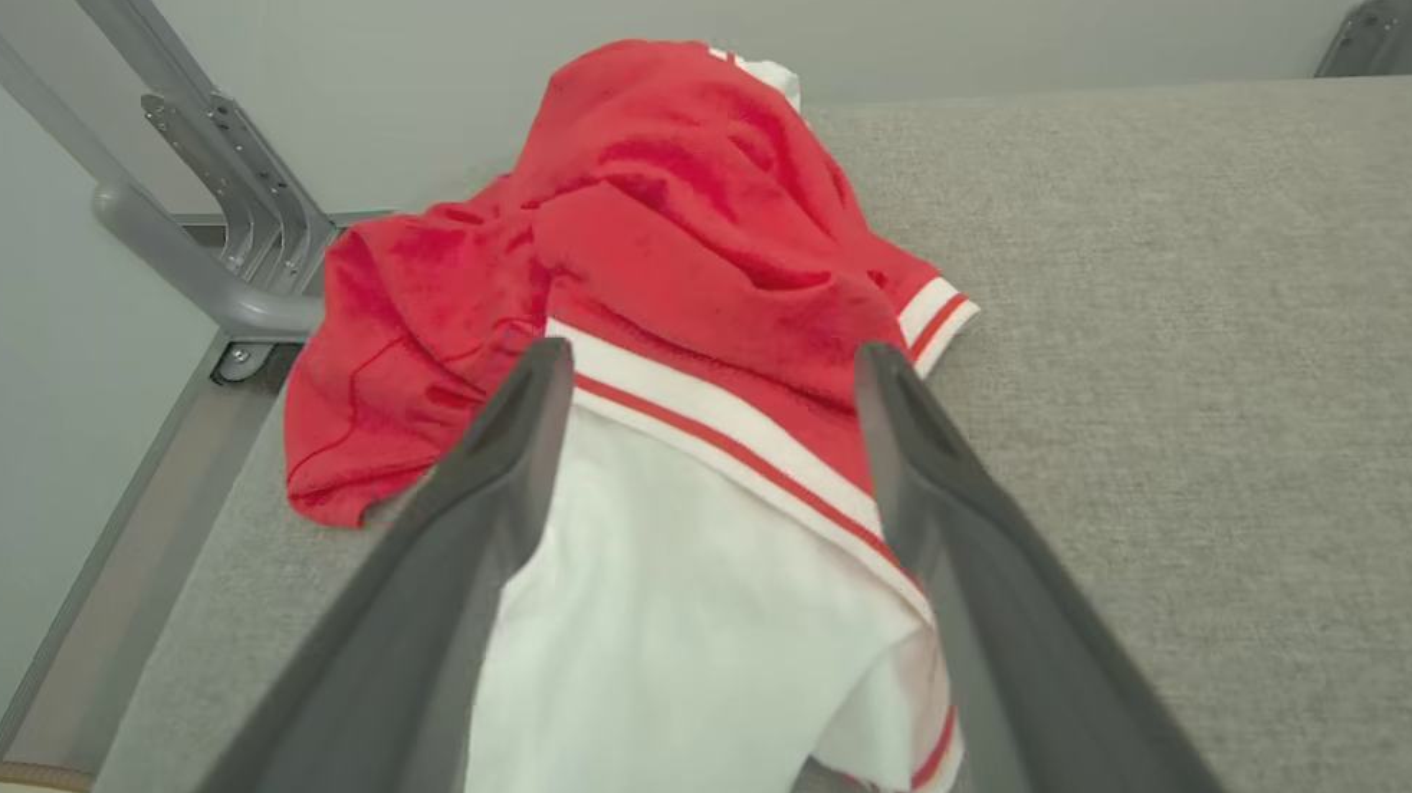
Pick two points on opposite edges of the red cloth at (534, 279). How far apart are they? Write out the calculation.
True span ≈ 18.4 cm
Edges: (327, 295), (905, 253)
Span in the image = √((905 - 327)² + (295 - 253)²) = 580 px
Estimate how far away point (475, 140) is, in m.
0.65
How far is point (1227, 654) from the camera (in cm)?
14.6
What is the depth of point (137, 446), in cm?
57.3
